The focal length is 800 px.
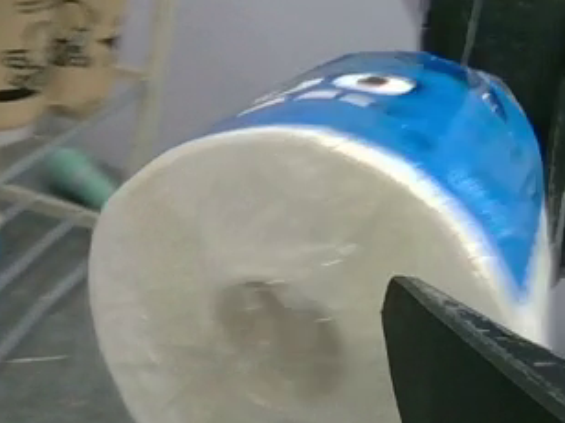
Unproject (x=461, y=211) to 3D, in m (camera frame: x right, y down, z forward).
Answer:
(0.036, 0.000, 0.169)

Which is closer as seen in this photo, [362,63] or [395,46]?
[362,63]

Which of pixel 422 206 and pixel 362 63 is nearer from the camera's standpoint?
pixel 422 206

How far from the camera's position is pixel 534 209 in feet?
0.683

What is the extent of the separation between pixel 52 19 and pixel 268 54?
1.164 ft

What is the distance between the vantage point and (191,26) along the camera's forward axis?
0.940 metres

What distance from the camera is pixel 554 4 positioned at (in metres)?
0.307

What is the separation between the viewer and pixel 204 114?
0.970 m

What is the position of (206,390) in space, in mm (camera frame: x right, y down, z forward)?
(-19, 44, 195)

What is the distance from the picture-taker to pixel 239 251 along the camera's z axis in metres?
0.180

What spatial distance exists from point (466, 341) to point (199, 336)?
0.090 m

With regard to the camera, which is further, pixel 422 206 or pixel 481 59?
pixel 481 59

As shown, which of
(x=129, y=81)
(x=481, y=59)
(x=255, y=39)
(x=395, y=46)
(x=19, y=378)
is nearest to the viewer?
(x=481, y=59)

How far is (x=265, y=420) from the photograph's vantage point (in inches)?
7.55

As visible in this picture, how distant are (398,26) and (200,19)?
0.772 ft

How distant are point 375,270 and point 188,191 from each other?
1.79 inches

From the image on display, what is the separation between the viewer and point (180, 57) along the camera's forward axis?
3.146 ft

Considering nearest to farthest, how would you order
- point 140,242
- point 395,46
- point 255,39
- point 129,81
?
1. point 140,242
2. point 129,81
3. point 395,46
4. point 255,39

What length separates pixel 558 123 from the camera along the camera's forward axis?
11.72 inches

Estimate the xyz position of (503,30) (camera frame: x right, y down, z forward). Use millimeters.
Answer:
(81, -68, 311)

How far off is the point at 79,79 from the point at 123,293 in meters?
0.472

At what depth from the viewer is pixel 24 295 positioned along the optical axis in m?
0.700

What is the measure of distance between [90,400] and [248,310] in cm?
45.8
